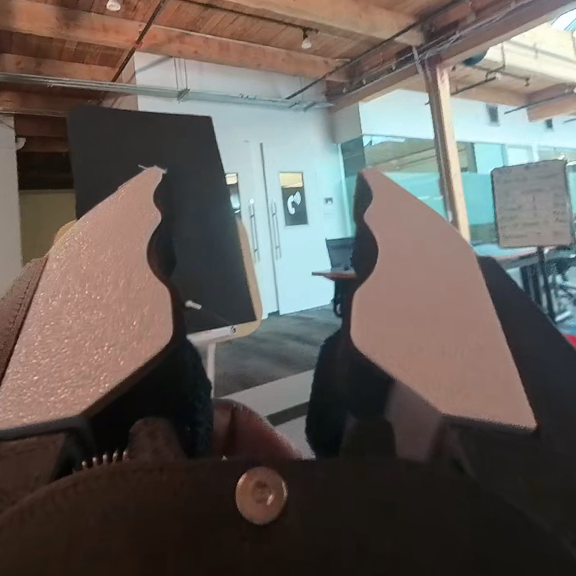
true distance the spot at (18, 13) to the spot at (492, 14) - 461.6 cm.
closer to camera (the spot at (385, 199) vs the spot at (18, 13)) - The spot at (385, 199).
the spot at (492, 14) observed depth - 395.0 cm.
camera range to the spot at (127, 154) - 73.2 cm.
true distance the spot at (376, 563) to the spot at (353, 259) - 7.1 cm.
